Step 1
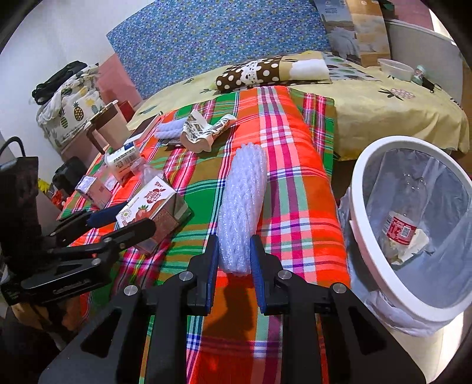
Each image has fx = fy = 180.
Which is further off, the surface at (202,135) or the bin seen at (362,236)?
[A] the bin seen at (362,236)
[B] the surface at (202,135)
[B]

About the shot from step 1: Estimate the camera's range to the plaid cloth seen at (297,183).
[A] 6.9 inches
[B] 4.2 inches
[A]

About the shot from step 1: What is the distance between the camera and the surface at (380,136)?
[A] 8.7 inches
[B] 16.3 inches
[B]

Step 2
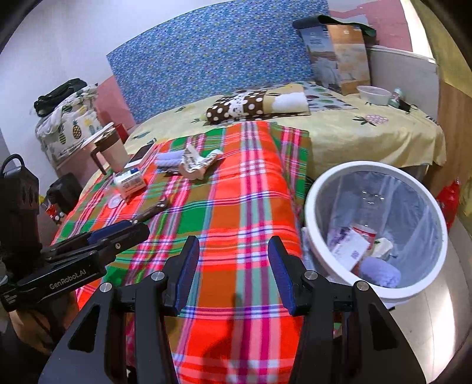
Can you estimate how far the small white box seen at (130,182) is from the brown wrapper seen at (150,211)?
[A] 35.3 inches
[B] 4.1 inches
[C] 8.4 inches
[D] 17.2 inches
[B]

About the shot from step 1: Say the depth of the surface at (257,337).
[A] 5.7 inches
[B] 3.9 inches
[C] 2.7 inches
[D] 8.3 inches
[B]

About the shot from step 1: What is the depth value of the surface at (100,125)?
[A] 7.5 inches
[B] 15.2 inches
[B]

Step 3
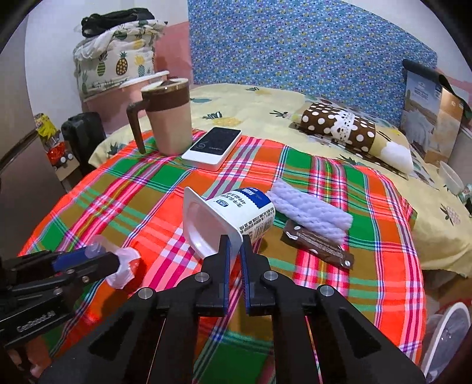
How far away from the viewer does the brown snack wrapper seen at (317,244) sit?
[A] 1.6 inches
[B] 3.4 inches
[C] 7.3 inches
[C]

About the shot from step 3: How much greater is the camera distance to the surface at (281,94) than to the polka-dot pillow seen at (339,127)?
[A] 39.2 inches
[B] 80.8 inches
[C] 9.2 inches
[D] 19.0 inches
[D]

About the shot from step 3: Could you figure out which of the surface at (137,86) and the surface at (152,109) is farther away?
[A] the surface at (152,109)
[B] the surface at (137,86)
[B]

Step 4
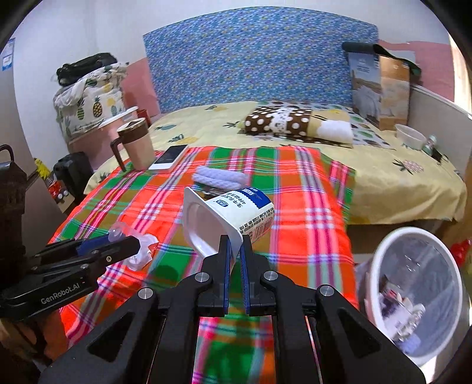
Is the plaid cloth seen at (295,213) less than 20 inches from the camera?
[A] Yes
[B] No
[A]

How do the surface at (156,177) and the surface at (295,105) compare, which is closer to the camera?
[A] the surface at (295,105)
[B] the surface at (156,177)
[B]

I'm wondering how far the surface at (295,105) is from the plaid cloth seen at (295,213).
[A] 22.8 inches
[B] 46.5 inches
[B]

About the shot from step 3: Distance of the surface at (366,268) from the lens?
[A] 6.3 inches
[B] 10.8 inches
[A]

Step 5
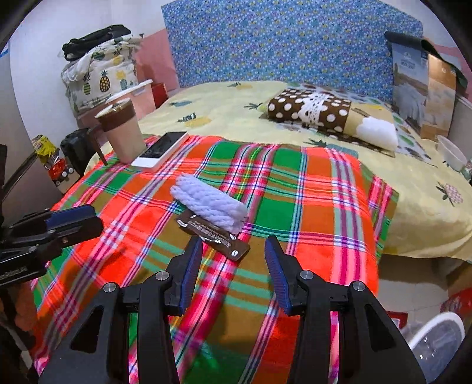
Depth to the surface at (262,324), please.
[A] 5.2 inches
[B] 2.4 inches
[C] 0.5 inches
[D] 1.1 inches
[A]

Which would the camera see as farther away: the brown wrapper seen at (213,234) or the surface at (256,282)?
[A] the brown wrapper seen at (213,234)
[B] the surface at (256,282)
[A]

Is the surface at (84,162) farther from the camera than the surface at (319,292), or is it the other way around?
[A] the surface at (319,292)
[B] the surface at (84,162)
[B]

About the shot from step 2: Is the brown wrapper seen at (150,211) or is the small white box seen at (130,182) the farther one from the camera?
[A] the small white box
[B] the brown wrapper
[A]

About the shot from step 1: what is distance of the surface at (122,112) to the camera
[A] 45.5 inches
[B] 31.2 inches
[A]

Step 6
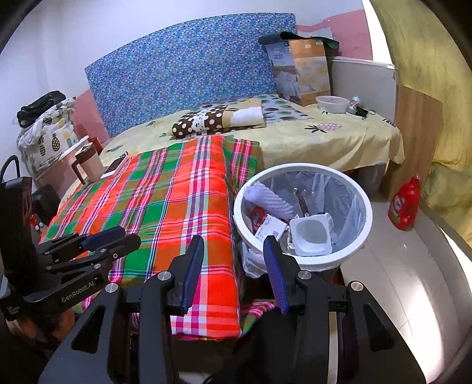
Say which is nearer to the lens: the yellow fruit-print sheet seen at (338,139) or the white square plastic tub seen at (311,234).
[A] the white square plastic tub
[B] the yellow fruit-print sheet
[A]

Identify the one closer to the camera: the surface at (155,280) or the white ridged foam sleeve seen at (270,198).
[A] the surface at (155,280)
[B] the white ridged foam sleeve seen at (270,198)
[A]

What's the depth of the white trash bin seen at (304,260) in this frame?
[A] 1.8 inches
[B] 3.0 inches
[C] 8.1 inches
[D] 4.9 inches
[C]

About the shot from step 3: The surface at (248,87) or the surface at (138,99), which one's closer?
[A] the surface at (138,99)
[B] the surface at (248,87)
[A]

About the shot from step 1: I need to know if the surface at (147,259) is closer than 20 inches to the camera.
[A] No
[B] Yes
[B]

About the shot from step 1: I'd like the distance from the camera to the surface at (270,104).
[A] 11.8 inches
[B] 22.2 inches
[A]

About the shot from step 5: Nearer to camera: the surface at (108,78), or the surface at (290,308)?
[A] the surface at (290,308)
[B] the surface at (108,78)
[A]

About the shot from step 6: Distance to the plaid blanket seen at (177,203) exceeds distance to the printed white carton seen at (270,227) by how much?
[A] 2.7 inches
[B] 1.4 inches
[A]

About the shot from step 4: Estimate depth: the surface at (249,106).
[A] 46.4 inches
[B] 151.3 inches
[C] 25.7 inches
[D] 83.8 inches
[A]

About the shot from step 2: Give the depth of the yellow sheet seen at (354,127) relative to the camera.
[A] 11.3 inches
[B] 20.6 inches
[B]

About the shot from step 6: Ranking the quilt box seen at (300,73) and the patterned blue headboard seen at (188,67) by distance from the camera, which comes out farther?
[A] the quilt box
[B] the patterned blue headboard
[B]

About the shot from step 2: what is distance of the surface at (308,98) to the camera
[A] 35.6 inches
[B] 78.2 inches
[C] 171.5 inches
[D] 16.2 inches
[A]

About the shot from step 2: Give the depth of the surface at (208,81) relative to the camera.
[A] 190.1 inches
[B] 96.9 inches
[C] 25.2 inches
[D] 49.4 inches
[D]

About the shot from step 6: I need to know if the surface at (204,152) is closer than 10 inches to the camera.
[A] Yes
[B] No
[B]

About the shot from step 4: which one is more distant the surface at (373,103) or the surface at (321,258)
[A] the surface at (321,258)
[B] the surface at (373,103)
[B]

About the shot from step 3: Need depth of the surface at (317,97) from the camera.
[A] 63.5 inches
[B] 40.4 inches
[B]

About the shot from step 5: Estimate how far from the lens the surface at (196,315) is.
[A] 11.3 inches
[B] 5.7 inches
[B]

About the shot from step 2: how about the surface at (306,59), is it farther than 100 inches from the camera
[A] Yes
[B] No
[B]

